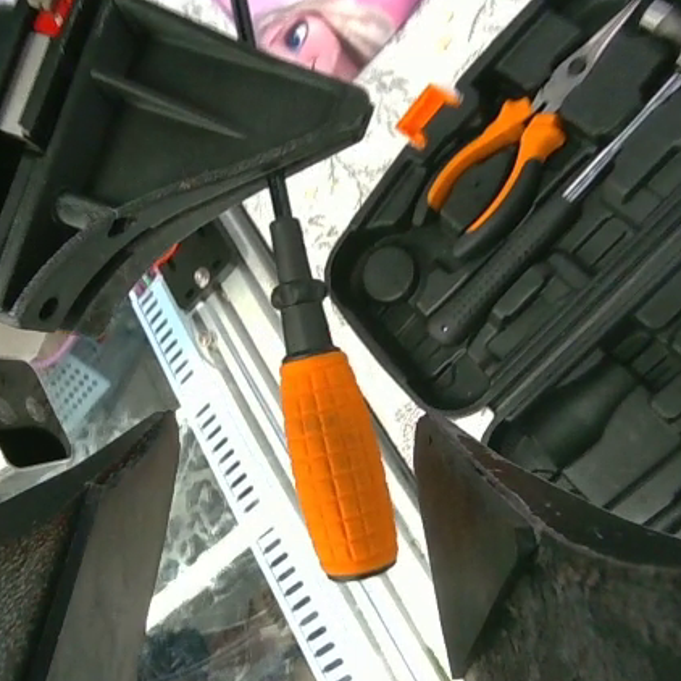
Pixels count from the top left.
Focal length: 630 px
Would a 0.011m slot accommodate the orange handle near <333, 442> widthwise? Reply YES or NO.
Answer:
NO
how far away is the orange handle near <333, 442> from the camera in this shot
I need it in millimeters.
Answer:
Looks like 174mm.
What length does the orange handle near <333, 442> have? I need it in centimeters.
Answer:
Maybe 6.2cm.
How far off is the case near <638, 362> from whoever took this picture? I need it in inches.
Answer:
Its depth is about 12.7in.
